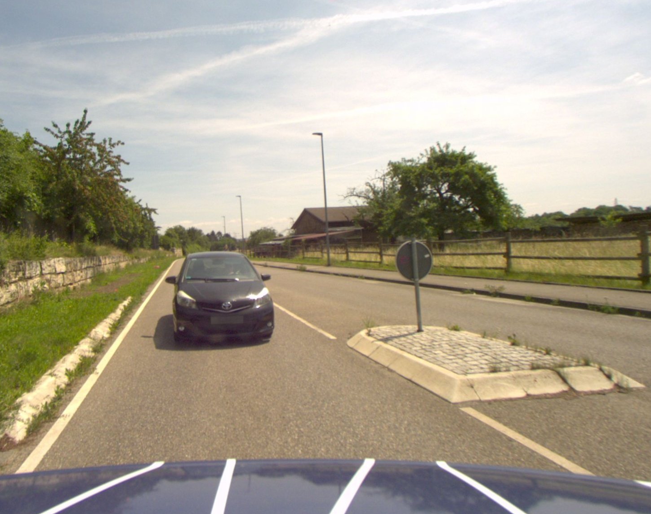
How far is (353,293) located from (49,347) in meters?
10.1

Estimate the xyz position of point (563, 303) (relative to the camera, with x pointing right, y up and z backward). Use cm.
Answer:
(522, -107, -1096)

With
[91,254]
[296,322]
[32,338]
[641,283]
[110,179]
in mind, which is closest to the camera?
[32,338]

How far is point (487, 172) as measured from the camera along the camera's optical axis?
3065 cm

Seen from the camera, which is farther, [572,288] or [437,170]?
[437,170]

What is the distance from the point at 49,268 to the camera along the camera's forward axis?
465 inches

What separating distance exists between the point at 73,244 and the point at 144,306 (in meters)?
11.2

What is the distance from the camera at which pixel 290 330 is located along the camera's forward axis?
827cm

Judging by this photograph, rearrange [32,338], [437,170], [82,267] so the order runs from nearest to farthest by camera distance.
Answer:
1. [32,338]
2. [82,267]
3. [437,170]

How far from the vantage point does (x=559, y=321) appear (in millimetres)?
9650

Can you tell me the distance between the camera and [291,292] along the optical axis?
1486 centimetres

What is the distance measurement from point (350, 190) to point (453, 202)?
14.6 m

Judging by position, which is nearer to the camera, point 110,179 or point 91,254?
point 110,179

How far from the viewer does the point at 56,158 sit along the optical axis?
53.4ft

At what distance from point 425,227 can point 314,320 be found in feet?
71.7

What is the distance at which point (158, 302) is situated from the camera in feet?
39.7

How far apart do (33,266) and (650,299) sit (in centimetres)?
1519

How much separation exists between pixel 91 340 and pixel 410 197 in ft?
93.5

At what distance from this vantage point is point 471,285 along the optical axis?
14.6 meters

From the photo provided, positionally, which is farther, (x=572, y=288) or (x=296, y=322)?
(x=572, y=288)

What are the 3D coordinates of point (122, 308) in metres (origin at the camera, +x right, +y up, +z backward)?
(-5.39, -1.39, -9.95)

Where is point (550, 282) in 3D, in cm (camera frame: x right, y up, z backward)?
(609, -73, -1344)

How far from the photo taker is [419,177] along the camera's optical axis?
31.9 metres
